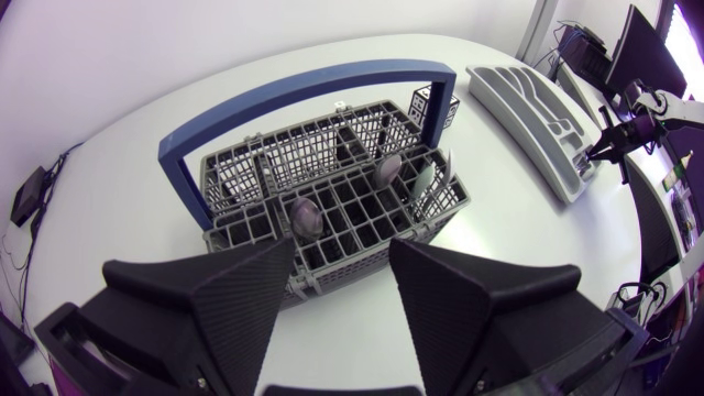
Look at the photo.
### the depth at the surface at [536, 46] (inches)?
Roughly 23 inches.

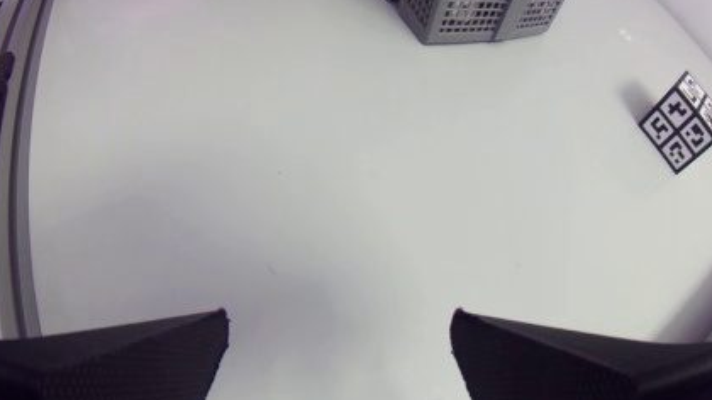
### the depth at the surface at [631, 95] (inches)?
Roughly 12 inches.

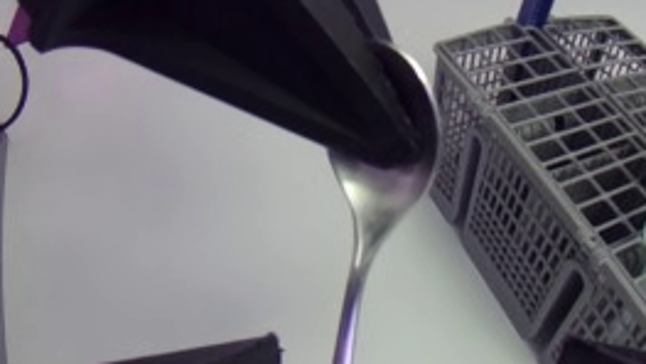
### the depth at the surface at [612, 1] (inches)?
Roughly 23 inches.

